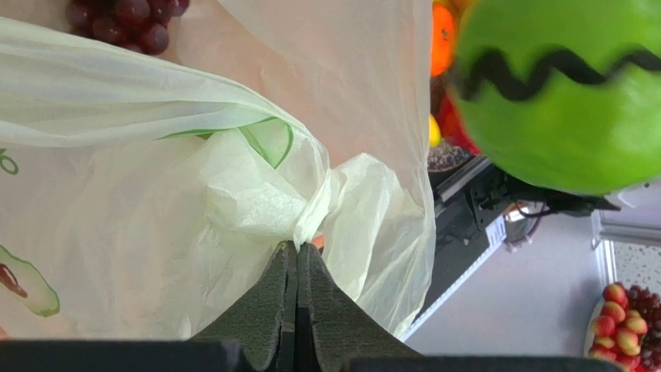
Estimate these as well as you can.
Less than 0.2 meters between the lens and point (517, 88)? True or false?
True.
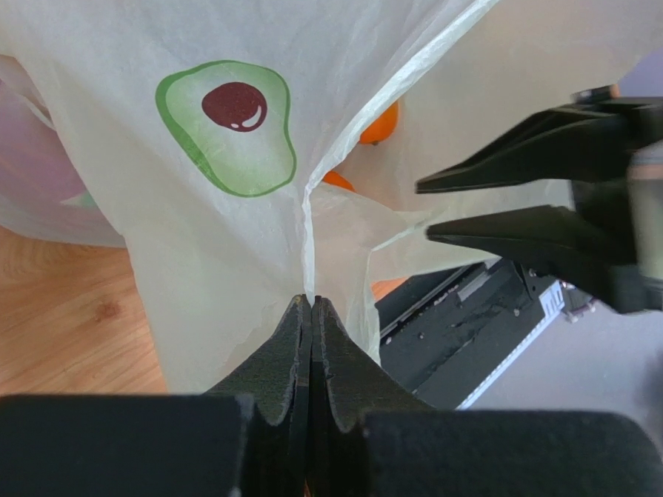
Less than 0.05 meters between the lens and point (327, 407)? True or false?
False.
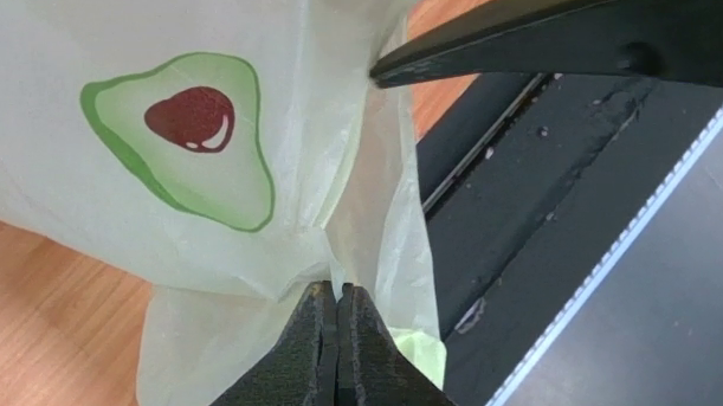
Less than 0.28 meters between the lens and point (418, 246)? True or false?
True.
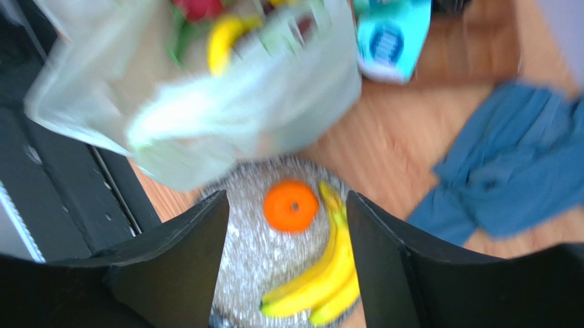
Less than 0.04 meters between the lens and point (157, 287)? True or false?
False.
